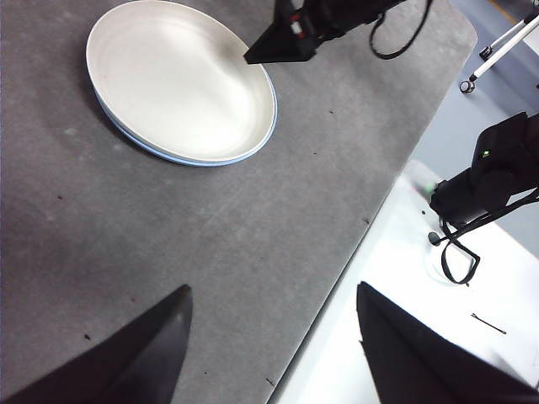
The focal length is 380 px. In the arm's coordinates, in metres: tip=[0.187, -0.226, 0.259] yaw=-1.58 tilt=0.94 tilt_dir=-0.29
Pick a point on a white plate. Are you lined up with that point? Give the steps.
White plate: at (181, 80)
Going straight down, the gripper lands at: (177, 377)
Gap right in the image ≈ -0.036 m
Gap up in the image ≈ 0.305 m
Image right, in the arm's axes = (cos(yaw), sin(yaw)) = (cos(-1.58), sin(-1.58)) = (-0.009, -1.000)
Image up, in the arm's axes = (-sin(yaw), cos(yaw)) = (1.000, -0.009)
Move = gap right * image right + gap up * image up = -0.036 * (-0.009, -1.000) + 0.305 * (1.000, -0.009) = (0.305, 0.033) m
Target = tip + move = (0.187, -0.226) + (0.305, 0.033) = (0.492, -0.193) m
Distance to move = sqrt(0.305^2 + 0.033^2) = 0.307 m
Lined up (within 0.02 m)? 0.307 >= 0.02, so no
